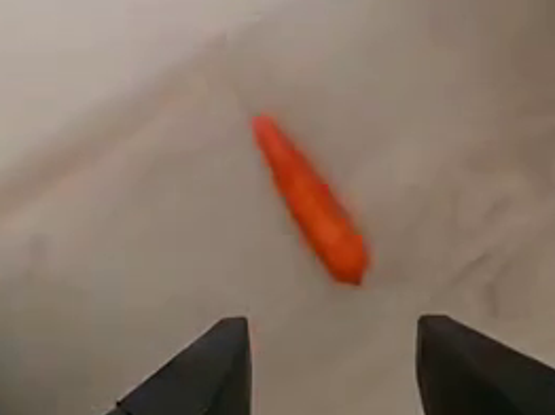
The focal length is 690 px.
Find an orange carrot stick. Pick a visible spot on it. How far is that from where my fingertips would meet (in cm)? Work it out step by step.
Where the fingertips would meet: at (329, 353), depth ≈ 11.0 cm
Orange carrot stick: at (314, 206), depth ≈ 20.3 cm
Ahead = object depth - fingertip depth = 20.3 - 11.0 = 9.3 cm
Right of the fingertips ≈ 0.4 cm
Down from the fingertips ≈ -2.7 cm
Straight-line distance = √(ahead² + right² + down²) = √(9.3² + 0.4² + (-2.7)²) = 9.7 cm
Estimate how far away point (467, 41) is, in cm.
20.8
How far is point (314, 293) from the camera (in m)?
0.218
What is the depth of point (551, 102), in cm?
21.5
